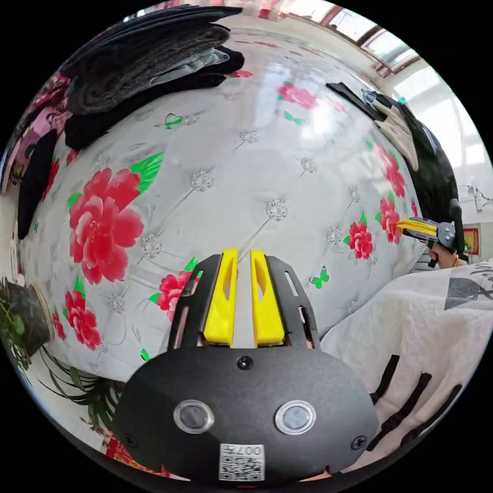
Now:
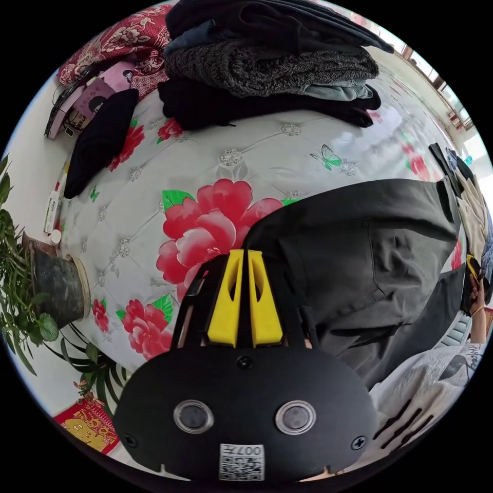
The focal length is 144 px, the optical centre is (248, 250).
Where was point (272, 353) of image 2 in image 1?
on the gripper
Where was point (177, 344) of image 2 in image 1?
on the gripper
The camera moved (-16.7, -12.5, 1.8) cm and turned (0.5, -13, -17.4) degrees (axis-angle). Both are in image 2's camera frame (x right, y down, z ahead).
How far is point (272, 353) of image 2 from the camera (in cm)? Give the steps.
Same point in image 1: it moves with the camera, so can't triangulate
Depth by eye: about 4.9 cm
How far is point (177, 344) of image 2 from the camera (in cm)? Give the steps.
Same point in image 1: it moves with the camera, so can't triangulate
Depth by eye: about 5.5 cm
